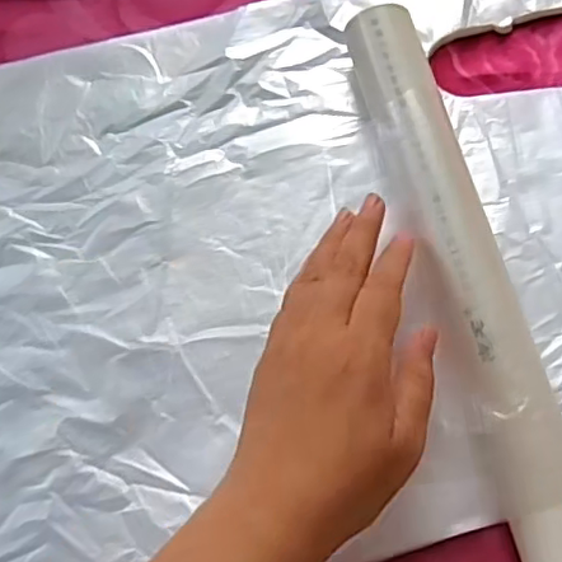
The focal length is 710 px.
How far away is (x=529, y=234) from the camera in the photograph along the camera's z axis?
0.362m

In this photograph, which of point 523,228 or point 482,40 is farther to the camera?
point 482,40

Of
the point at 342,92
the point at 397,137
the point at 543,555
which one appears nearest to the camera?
the point at 543,555

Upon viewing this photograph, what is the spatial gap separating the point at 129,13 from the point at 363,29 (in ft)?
0.493

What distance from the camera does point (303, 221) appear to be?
38.1cm

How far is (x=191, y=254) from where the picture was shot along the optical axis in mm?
386

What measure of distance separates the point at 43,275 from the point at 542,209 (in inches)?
10.35

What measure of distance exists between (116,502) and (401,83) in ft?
0.803

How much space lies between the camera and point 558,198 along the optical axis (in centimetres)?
36.5

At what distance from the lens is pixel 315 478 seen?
0.288 metres

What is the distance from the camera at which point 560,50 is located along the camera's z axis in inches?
15.33

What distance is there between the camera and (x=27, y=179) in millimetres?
404

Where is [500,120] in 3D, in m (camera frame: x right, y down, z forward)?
(0.123, -0.091, 0.378)

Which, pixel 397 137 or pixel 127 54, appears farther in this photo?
pixel 127 54

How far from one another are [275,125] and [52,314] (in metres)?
0.150

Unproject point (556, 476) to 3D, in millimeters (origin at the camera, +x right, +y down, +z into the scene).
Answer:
(120, 84, 305)

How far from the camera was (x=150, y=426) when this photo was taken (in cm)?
37.0

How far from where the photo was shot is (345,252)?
0.326 meters

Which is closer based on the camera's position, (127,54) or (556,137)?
(556,137)

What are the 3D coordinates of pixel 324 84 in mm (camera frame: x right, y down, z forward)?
(26, -113, 396)

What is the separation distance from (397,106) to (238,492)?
0.195 meters

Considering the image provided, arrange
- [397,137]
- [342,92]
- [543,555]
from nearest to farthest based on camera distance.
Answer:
[543,555]
[397,137]
[342,92]

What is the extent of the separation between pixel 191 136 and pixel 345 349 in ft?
0.548
